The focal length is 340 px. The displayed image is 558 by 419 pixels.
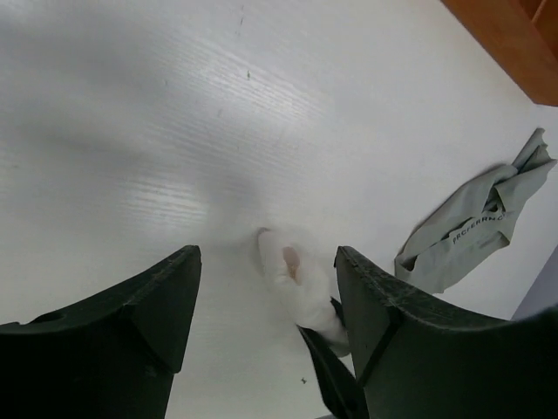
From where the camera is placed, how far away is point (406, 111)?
28.6 cm

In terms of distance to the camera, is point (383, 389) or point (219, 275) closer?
point (383, 389)

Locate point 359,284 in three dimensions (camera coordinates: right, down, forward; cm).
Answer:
(2.5, 2.2, 10.7)

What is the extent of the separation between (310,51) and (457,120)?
0.18 meters

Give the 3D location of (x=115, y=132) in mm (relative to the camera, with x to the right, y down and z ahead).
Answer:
(-89, -44, 182)

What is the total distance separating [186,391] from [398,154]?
27.7cm

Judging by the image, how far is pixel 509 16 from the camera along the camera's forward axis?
0.25m

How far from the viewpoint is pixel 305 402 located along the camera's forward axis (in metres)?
0.40

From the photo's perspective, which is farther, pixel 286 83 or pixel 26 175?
pixel 286 83

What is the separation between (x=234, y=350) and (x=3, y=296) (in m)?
0.18

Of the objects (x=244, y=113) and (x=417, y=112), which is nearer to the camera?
(x=244, y=113)

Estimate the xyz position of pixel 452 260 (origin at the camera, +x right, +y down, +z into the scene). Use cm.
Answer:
(22.0, 5.9, 43.4)

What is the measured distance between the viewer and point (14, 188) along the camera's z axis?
16.9 centimetres

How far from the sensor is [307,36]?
21.3 centimetres

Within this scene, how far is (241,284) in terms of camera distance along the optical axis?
0.896 ft

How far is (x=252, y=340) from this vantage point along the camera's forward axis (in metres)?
0.31

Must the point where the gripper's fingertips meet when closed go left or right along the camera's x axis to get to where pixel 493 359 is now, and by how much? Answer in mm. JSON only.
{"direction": "right", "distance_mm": 35}

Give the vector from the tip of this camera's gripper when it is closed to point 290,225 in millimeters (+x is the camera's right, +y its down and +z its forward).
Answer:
(13, -7, 124)

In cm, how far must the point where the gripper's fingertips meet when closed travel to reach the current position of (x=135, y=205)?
10.0

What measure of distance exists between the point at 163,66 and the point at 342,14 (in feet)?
0.39

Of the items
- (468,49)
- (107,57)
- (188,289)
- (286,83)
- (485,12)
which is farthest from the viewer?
(468,49)

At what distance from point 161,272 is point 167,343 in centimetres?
2.2

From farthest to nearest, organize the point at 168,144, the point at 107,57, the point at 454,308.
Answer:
the point at 168,144, the point at 107,57, the point at 454,308

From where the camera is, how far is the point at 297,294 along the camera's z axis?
0.840 feet

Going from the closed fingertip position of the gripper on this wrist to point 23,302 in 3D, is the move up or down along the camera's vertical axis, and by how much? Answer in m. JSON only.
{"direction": "down", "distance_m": 0.034}

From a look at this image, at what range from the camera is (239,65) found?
200 millimetres

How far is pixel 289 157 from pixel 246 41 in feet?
0.27
